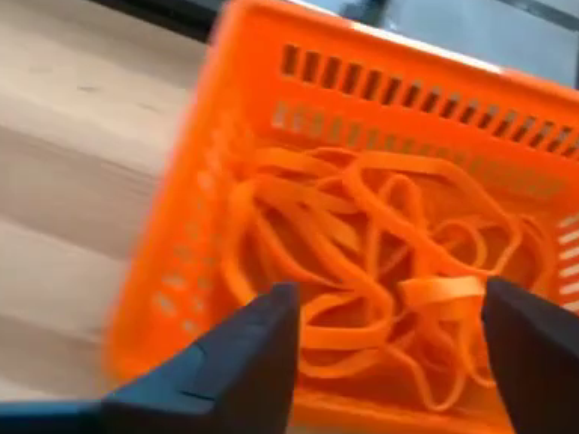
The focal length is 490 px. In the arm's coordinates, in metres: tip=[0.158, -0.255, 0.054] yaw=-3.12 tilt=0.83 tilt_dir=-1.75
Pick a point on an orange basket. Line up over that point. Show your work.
Orange basket: pixel (418, 291)
Where the gripper would land: (352, 343)
Offset right in the picture ≈ 0.019 m
Offset up in the picture ≈ 0.016 m
Picture right, in the arm's axes = (cos(yaw), sin(yaw)) = (cos(-3.12), sin(-3.12)) = (-1.000, -0.022)
Picture up, in the arm's axes = (-sin(yaw), cos(yaw)) = (0.022, -1.000)
Move = offset right × picture right + offset up × picture up = 0.019 × (-1.000, -0.022) + 0.016 × (0.022, -1.000) = (-0.019, -0.016) m
New position = tip + move = (0.158, -0.255) + (-0.019, -0.016) = (0.139, -0.271) m
Length of the move = √((-0.019)² + (-0.016)²) = 0.025 m
Lined up already (within 0.02 m)? 0.025 ≥ 0.02, so no
